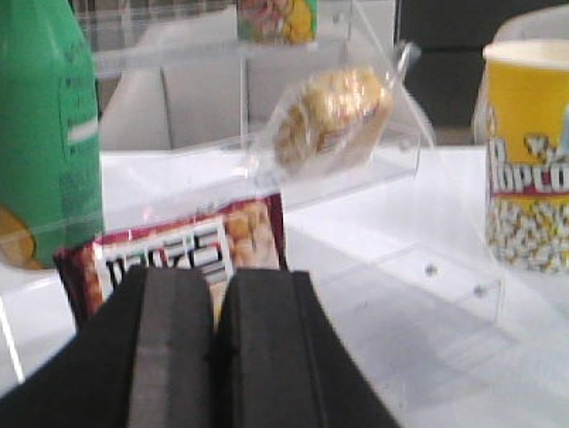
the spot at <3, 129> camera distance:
13.9 in
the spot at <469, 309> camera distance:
22.1 in
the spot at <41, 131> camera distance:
14.0 in
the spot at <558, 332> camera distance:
21.0 in
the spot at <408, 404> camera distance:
17.7 in
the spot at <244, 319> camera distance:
3.9 in
